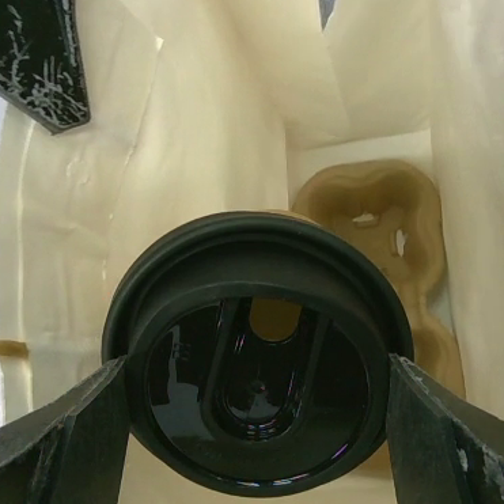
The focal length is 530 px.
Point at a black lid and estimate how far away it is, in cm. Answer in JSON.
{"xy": [269, 415], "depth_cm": 14.7}
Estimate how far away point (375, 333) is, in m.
0.135
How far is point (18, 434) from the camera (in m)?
0.091
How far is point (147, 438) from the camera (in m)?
0.142
